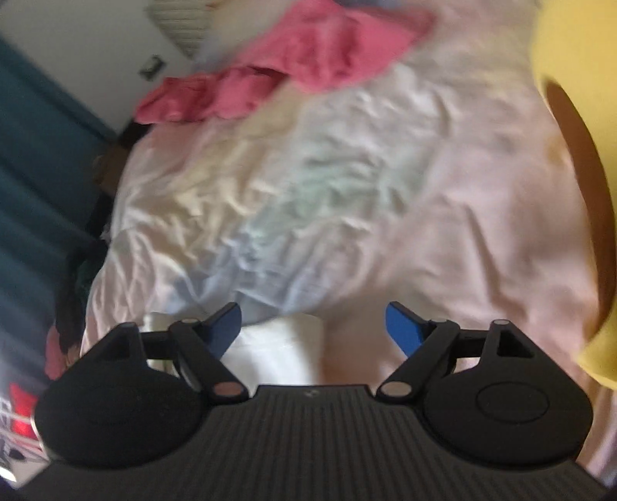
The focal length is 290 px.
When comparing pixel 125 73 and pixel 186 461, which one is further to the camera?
pixel 125 73

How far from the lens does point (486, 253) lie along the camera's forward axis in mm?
187

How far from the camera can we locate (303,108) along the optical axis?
40.8cm

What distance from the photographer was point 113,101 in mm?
1249

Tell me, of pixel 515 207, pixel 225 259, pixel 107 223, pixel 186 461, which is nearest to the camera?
pixel 186 461

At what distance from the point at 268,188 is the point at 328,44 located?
228 millimetres

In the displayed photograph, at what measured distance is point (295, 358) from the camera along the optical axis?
0.191 meters

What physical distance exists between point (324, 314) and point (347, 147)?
7.51 inches

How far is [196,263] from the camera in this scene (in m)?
0.387

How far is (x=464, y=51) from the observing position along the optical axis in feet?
0.871

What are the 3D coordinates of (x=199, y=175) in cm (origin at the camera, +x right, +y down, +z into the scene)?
(-21.5, -12.1, 49.8)

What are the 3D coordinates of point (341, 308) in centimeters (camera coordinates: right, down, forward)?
(2.3, 6.0, 24.2)

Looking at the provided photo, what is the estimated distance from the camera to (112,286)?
1.596 ft

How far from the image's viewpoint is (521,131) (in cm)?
19.5

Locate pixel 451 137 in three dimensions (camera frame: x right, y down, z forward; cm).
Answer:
(13.3, -9.9, 24.2)

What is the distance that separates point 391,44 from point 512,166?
0.232 meters

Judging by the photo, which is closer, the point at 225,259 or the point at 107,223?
the point at 225,259

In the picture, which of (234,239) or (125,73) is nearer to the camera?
(234,239)

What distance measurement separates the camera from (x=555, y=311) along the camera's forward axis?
13.5 cm

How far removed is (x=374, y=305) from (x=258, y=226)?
190mm

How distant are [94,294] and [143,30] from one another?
115.9cm

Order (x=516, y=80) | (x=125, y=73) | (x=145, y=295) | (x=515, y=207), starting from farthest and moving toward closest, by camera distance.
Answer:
(x=125, y=73) > (x=145, y=295) > (x=516, y=80) > (x=515, y=207)

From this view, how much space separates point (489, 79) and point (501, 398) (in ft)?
1.055
